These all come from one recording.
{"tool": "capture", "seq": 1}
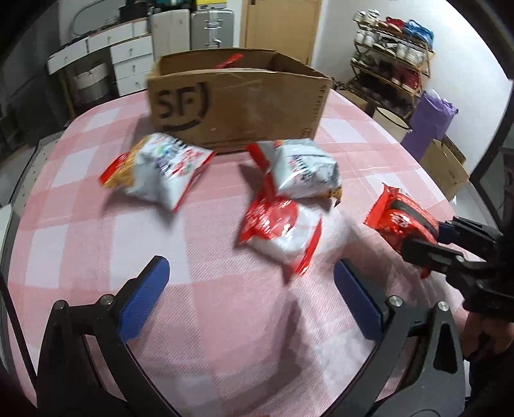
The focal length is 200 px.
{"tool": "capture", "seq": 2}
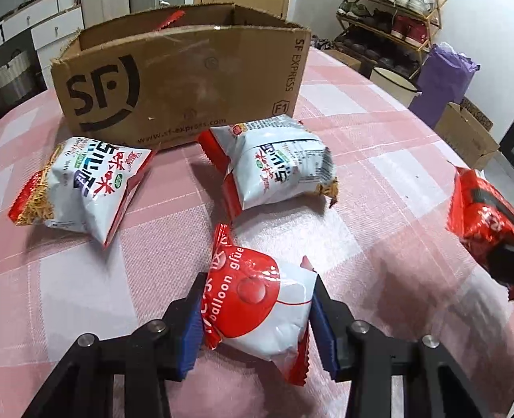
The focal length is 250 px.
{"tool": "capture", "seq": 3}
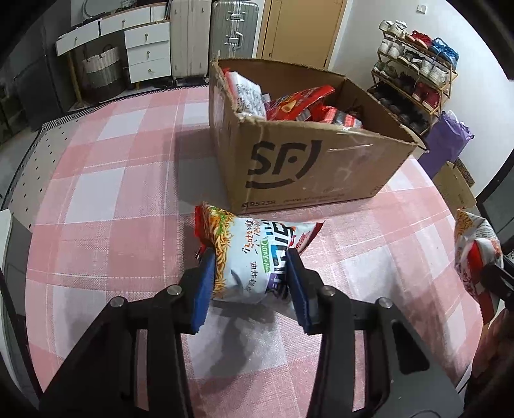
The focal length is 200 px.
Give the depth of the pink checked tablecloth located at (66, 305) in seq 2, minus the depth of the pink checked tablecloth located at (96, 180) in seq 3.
-0.088 meters
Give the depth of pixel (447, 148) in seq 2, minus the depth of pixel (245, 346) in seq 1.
0.199 meters
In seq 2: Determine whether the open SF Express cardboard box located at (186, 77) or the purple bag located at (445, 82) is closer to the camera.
the open SF Express cardboard box
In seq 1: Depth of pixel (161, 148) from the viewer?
~0.190 meters
